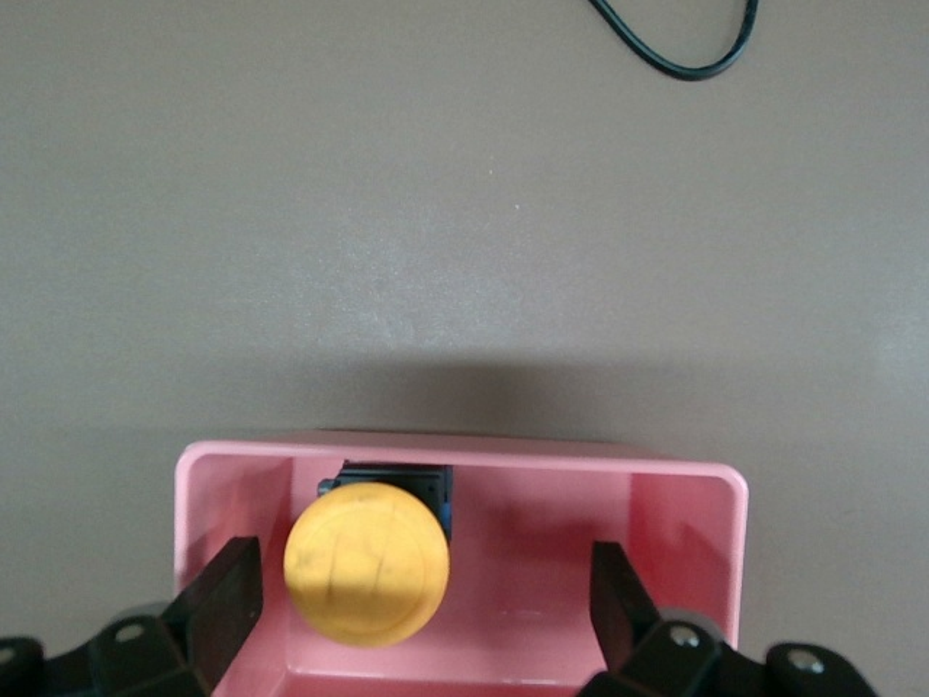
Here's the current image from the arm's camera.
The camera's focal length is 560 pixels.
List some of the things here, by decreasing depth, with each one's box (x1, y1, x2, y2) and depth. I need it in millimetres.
1. pink plastic bin: [176, 431, 748, 697], 209 mm
2. black cable: [589, 0, 759, 81], 207 mm
3. dark blue plastic object: [318, 462, 453, 542], 143 mm
4. yellow round lid: [283, 482, 450, 646], 127 mm

